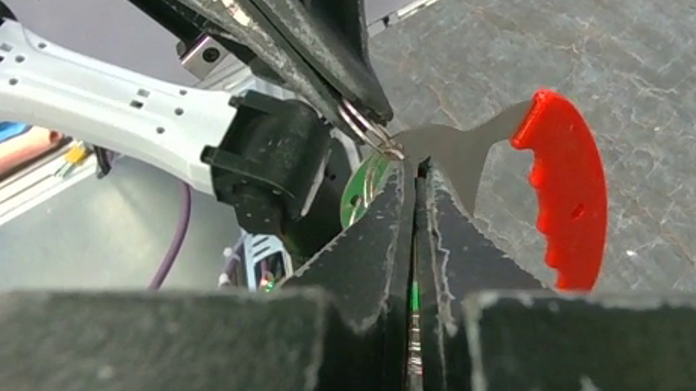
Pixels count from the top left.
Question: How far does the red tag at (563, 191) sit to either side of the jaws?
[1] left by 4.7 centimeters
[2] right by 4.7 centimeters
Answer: 2

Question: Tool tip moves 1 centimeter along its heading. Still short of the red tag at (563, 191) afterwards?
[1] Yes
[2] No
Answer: 1

